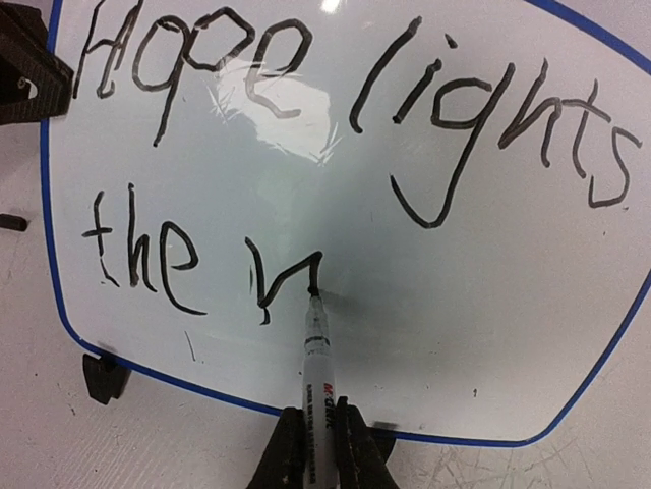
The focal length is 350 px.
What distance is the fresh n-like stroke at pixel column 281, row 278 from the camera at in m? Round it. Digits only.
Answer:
0.14
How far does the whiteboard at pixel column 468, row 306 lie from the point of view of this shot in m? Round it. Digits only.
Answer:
0.14
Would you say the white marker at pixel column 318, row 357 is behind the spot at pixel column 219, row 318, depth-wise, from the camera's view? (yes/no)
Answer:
No.
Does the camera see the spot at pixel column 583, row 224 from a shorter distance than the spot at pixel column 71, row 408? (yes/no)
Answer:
Yes.
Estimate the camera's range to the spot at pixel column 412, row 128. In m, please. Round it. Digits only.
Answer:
0.11
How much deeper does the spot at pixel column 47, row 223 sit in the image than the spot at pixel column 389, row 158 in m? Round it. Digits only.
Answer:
0.02
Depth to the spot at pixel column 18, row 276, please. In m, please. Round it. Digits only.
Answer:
0.20
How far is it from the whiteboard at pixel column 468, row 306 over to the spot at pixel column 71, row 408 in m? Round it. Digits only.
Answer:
0.23
